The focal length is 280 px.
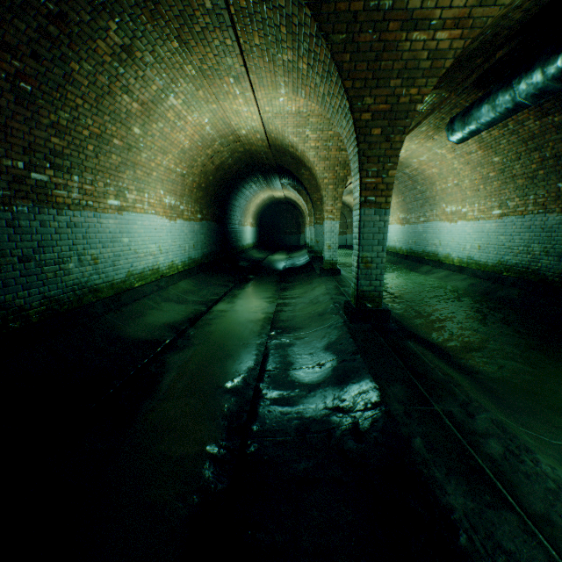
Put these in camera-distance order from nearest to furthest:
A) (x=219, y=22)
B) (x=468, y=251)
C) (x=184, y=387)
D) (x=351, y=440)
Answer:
(x=351, y=440), (x=184, y=387), (x=219, y=22), (x=468, y=251)

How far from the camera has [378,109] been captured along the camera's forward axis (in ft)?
12.6

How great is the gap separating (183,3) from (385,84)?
8.97 ft

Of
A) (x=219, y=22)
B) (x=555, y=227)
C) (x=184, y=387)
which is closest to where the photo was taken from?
(x=184, y=387)

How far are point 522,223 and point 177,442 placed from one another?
9256mm

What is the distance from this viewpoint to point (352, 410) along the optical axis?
2.58 metres

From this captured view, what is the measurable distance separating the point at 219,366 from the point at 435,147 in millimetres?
9815

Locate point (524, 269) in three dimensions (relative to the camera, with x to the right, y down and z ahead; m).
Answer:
(6.38, -0.31, 7.36)

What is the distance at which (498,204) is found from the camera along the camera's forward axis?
8.25 m

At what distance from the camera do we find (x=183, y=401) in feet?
10.7

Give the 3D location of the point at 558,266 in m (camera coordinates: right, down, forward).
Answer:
(6.33, -0.33, 6.40)

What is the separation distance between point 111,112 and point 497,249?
1014 cm

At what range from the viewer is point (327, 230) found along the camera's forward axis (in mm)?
9266

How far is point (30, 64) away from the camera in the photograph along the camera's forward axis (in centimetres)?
334

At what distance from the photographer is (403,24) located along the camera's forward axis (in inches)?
127

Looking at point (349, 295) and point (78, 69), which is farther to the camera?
point (349, 295)

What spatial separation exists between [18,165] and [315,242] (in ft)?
39.0

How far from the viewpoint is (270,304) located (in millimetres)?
7648

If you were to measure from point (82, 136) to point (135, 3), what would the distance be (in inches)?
79.3

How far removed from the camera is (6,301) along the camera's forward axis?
3506 millimetres

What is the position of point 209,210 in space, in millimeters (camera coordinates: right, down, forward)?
(-2941, -2905, 11547)

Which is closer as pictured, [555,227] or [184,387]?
[184,387]

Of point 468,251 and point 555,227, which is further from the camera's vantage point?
point 468,251
